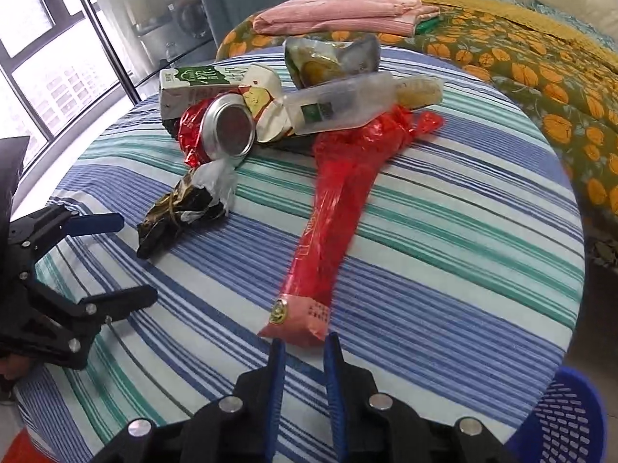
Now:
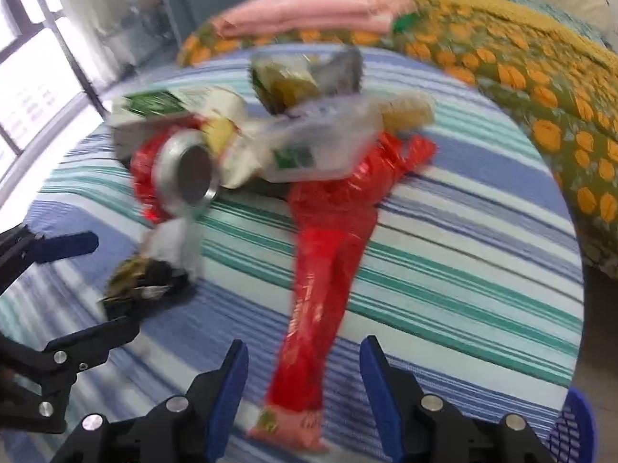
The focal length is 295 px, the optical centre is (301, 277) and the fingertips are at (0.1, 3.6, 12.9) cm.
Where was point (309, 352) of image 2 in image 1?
[321, 250]
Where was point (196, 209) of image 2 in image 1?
[232, 160]
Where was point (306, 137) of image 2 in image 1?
[329, 96]
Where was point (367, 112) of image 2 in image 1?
[382, 82]
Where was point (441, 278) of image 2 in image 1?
[445, 218]
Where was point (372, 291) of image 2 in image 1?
[380, 223]
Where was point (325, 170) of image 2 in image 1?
[344, 123]
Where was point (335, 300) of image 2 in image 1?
[346, 220]
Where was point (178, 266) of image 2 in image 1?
[214, 196]
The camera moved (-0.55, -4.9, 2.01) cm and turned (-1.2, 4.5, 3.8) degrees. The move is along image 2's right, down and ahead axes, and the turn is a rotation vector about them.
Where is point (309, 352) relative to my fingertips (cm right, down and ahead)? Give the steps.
Match in image 1: (321, 250)
Lens distortion: small
Without the rotation = (321, 250) rotated by (1.2, -4.5, -3.8) degrees = (296, 243)
Disparity in y = 243 − 352 = -109 px
Pixels from centre = 243 − 277 = -34 px
Depth = (focal length × move down − pixels from centre × move ahead) ÷ disparity = (295 × (-4.9) − (-34) × 2.01) ÷ (-109) = (-1445.5 − (-68.34)) ÷ (-109) = -1377.16 ÷ (-109) = 12.6 cm
Right of the camera = (x − centre x) × depth ÷ focal length = (309 − 301) × 12.6 ÷ 295 = 0.3 cm
Down from the camera = (y − centre y) × depth ÷ focal length = (352 − 277) × 12.6 ÷ 295 = 3.2 cm
From the fingertips = (right, down, depth) − fingertips = (0.3, 3.2, 12.6) − (0.1, 3.6, 12.9) = (0.2, -0.4, -0.3) cm
Between the fingers? yes
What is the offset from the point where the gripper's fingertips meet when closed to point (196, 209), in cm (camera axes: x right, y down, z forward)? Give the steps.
Match in image 1: (232, 160)
Lens distortion: too large to triangulate
Estimated depth ≈ 19.5 cm
Right of the camera ≈ -7.5 cm
Down from the camera ≈ -4.8 cm
From the fingertips = (right, down, depth) − fingertips = (-7.5, -4.8, 19.5) − (0.1, 3.6, 12.9) = (-7.6, -8.4, 6.6) cm
Between the fingers? no
